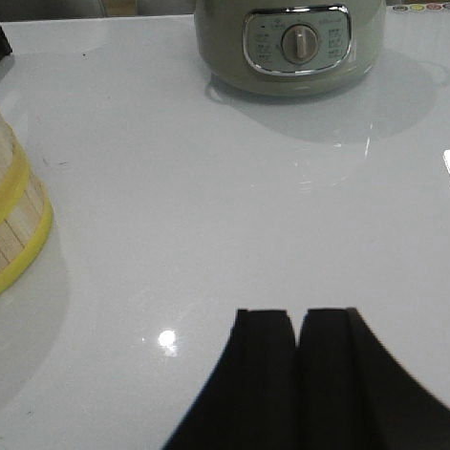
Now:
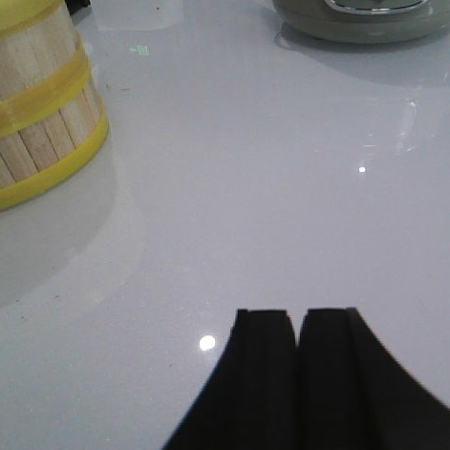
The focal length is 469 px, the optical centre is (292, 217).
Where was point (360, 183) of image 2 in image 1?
[295, 258]
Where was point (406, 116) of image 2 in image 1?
[332, 177]
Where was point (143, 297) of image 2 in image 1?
[109, 404]
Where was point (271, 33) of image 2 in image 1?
[202, 83]
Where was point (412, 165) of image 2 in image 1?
[339, 234]
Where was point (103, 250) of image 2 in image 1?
[65, 357]
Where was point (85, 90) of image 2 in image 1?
[27, 189]
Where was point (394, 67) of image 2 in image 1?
[319, 120]
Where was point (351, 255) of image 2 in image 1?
hidden
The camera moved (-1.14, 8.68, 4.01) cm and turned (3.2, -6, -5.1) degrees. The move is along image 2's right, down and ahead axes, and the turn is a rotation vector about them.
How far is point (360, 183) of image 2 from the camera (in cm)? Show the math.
In image 1: (295, 258)
Lens distortion: small
With the camera's turn undone = (295, 258) rotated by (-3.2, 6, 5.1) degrees = (340, 287)
Disparity in y = 287 - 183 = 104 px
Pixels from centre = 287 - 217 = 70 px
Depth = (focal length * move down - pixels from centre * move ahead) / disparity = (469 * 8.68 - 70 * 4.01) / 104 = (4070.92 - 280.7) / 104 = 3790.22 / 104 = 36.4 cm
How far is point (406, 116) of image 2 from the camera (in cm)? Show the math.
In image 1: (332, 177)
Lens distortion: small
With the camera's turn undone = (332, 177) rotated by (-3.2, 6, 5.1) degrees = (384, 209)
Disparity in y = 209 - 116 = 93 px
Pixels from centre = 209 - 217 = -8 px
Depth = (focal length * move down - pixels from centre * move ahead) / disparity = (469 * 8.68 - (-8) * 4.01) / 93 = (4070.92 - (-32.08)) / 93 = 4103 / 93 = 44.1 cm
